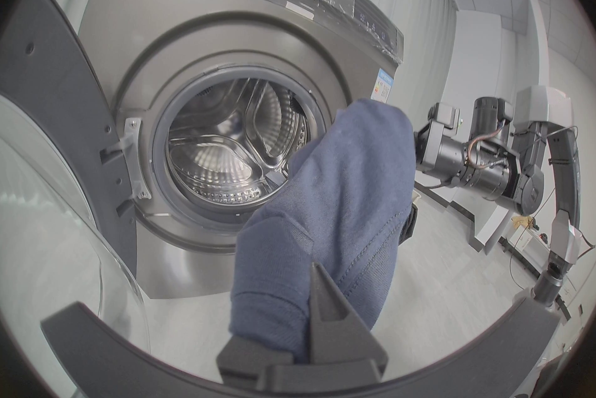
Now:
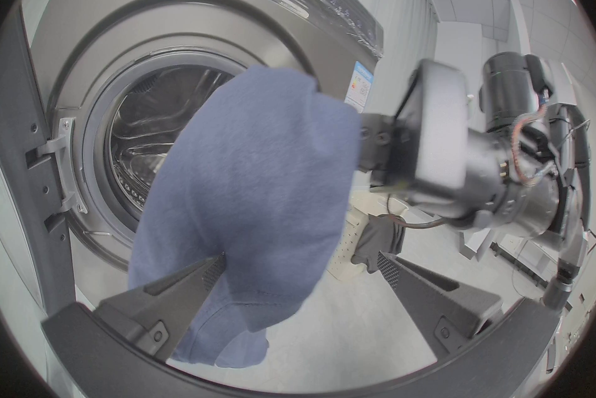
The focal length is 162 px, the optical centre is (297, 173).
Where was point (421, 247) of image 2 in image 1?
[432, 235]
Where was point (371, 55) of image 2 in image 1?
[392, 62]
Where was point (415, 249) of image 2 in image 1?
[425, 237]
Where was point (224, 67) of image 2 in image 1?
[278, 79]
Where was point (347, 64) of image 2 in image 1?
[373, 72]
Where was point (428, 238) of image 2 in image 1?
[439, 228]
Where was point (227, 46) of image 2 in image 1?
[278, 62]
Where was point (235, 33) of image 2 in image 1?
[284, 50]
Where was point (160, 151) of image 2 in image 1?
[198, 142]
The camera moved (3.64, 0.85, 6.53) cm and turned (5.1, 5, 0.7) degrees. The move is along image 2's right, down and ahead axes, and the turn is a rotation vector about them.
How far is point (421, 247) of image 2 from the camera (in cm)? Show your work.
Same point in image 1: (432, 235)
Lens distortion: too large to triangulate
Depth by eye ≈ 100.5 cm
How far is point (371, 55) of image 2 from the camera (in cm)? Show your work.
Same point in image 1: (392, 62)
Lens distortion: too large to triangulate
Depth by eye ≈ 25.9 cm
